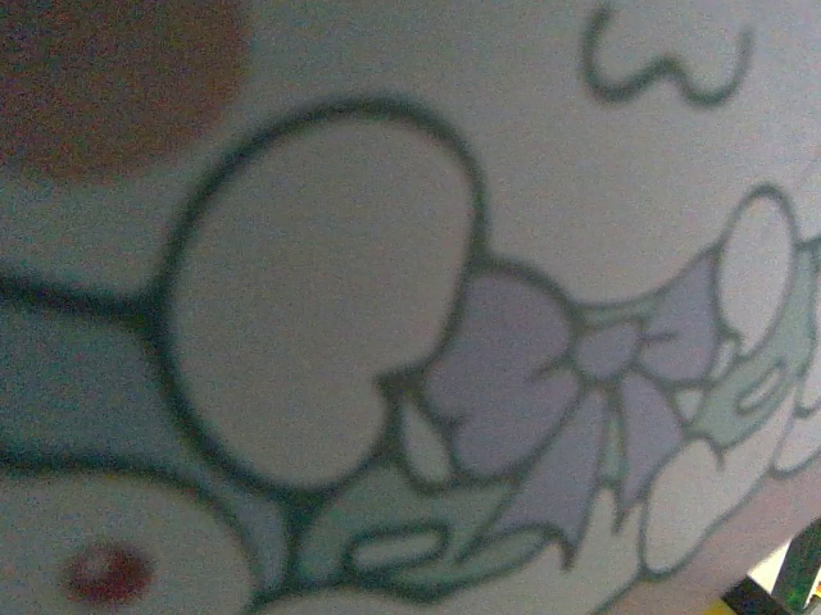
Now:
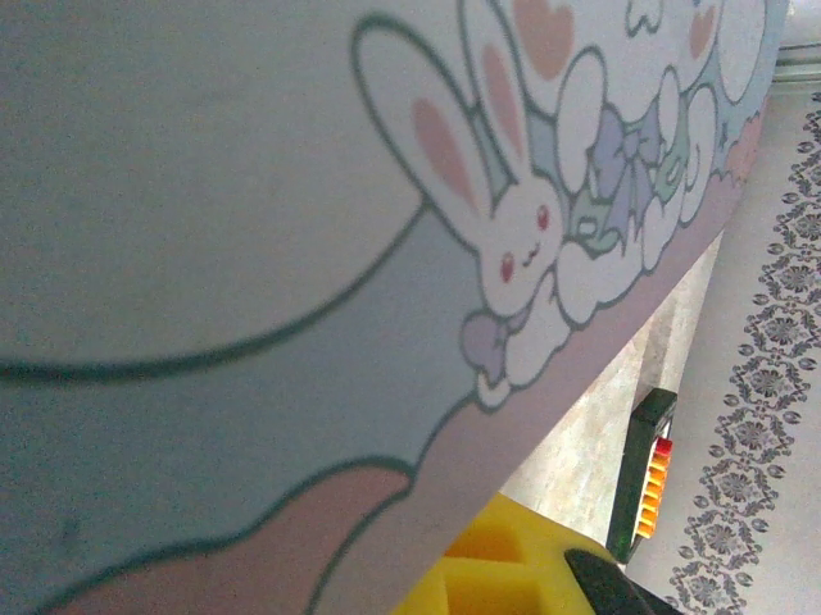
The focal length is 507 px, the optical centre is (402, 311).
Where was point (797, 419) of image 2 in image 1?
out of view
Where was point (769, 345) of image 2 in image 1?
out of view
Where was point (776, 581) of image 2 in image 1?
out of view
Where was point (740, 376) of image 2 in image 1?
out of view
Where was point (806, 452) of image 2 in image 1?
out of view
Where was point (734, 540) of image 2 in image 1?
out of view
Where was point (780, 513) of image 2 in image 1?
out of view
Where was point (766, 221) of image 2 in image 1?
out of view
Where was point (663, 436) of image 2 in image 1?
out of view
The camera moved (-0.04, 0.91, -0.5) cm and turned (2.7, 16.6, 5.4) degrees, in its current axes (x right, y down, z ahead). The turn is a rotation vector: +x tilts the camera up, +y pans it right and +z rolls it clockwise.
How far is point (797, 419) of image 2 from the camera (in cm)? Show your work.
Same point in image 1: out of view, so can't triangulate
Depth ~ 52.6 cm
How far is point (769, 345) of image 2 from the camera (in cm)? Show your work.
Same point in image 1: out of view, so can't triangulate
Depth ~ 55.2 cm
